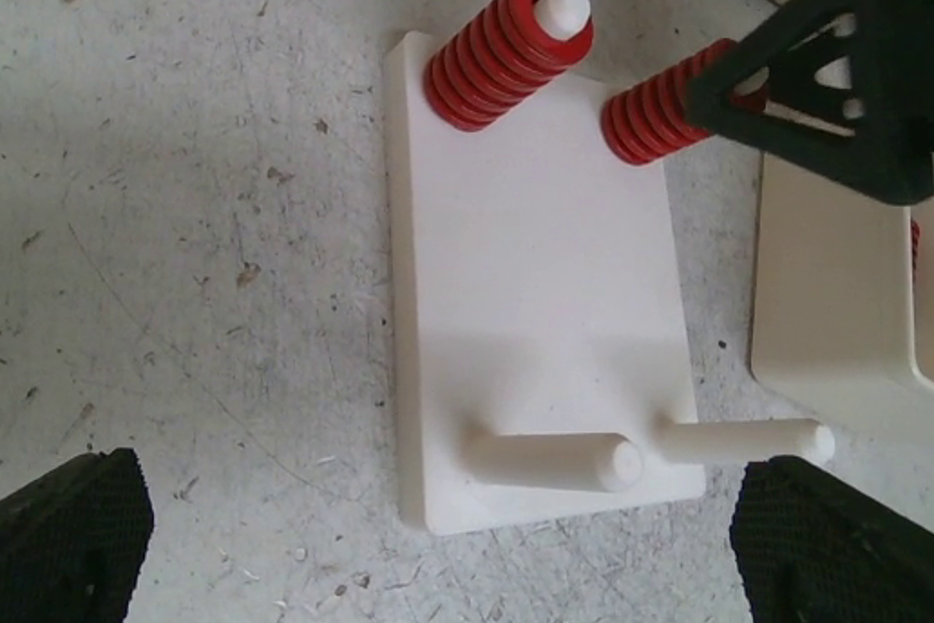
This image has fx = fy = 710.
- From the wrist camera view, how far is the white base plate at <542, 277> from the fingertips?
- I'd put it at 15.0 cm.
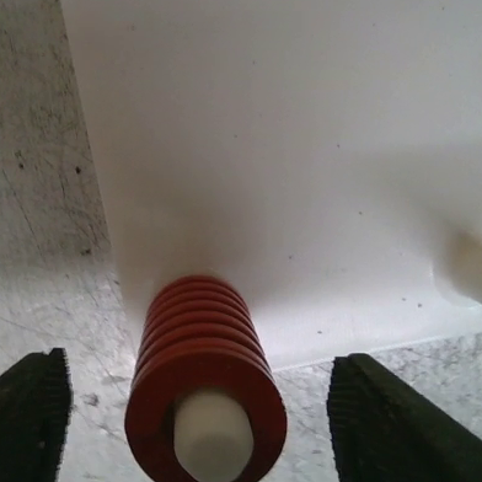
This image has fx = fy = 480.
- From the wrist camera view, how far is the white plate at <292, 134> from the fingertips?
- I'd put it at 6.9 cm.
